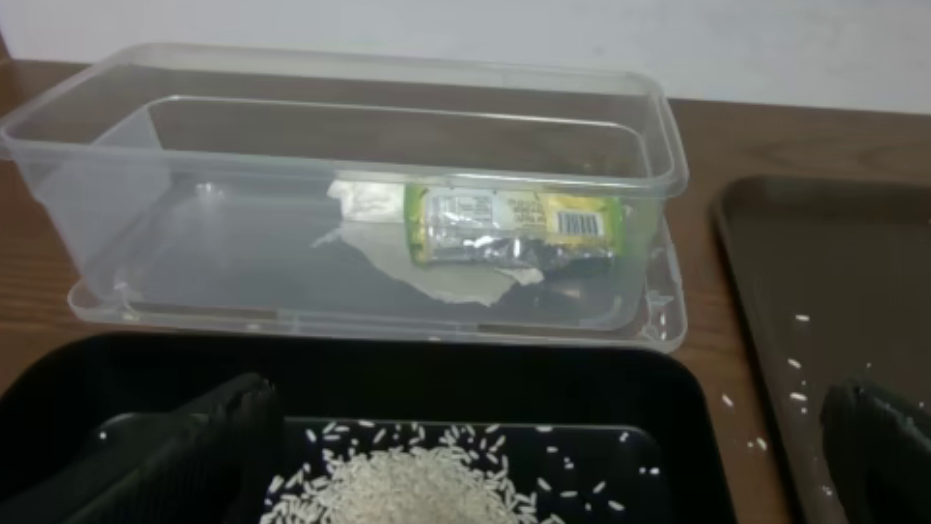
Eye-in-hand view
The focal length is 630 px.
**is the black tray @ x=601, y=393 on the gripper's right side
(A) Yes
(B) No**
(A)

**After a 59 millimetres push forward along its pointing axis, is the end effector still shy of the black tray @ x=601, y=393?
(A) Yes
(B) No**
(A)

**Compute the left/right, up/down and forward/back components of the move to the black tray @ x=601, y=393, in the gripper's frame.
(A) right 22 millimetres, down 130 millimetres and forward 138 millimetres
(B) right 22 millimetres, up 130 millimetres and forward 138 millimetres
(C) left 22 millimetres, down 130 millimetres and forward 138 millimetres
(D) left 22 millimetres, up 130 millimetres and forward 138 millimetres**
(A)

